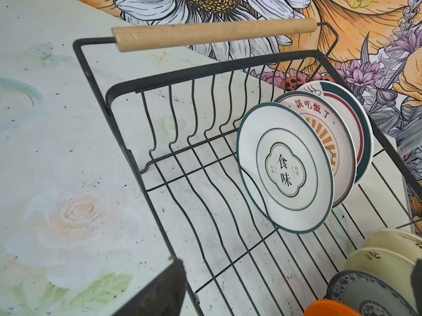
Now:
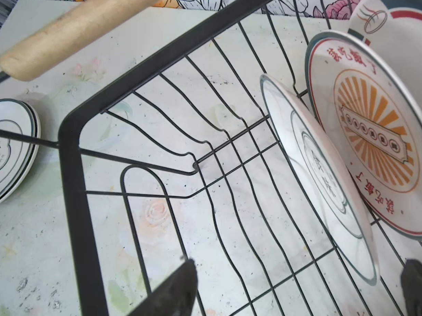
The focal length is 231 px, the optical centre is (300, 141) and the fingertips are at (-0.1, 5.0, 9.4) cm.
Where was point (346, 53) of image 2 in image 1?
[309, 104]
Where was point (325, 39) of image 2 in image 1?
[299, 94]
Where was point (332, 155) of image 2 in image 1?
[316, 149]
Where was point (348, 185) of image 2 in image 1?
[321, 167]
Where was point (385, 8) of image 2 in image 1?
[321, 89]
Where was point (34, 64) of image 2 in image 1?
[139, 45]
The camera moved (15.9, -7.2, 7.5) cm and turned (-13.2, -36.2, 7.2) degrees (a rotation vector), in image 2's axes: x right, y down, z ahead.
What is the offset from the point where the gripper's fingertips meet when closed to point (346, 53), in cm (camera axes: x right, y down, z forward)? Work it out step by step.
Match in image 1: (309, 104)
Lens distortion: small
Corrected for the turn = (309, 104) rotated by (13.2, 36.2, -7.2) degrees = (480, 12)
Shift in x = 480 − 346 = 134 px
Pixels from centre = 480 − 300 = 180 px
Depth = (focal length × move right − pixels from centre × move ahead) / shift = (231 × 15.9 − 180 × 7.5) / 134 = (3672.9 − 1350) / 134 = 2322.9 / 134 = 17.3 cm
Right of the camera ≈ 3.5 cm
Down from the camera ≈ -6.2 cm
Offset = (right, down, depth) − fingertips = (3.5, -6.2, 17.3) − (-0.1, 5.0, 9.4) = (3.6, -11.2, 7.9) cm
Between the fingers? no
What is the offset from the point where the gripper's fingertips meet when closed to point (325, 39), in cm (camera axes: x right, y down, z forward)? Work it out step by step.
Match in image 1: (299, 94)
Lens distortion: small
Corrected for the turn = (299, 94) rotated by (13.2, 36.2, -7.2) degrees = (463, 3)
Shift in x = 463 − 325 = 138 px
Pixels from centre = 463 − 300 = 163 px
Depth = (focal length × move right − pixels from centre × move ahead) / shift = (231 × 15.9 − 163 × 7.5) / 138 = (3672.9 − 1222.5) / 138 = 2450.4 / 138 = 17.8 cm
Right of the camera ≈ 2.0 cm
Down from the camera ≈ -7.4 cm
Offset = (right, down, depth) − fingertips = (2.0, -7.4, 17.8) − (-0.1, 5.0, 9.4) = (2.1, -12.4, 8.4) cm
Between the fingers? no
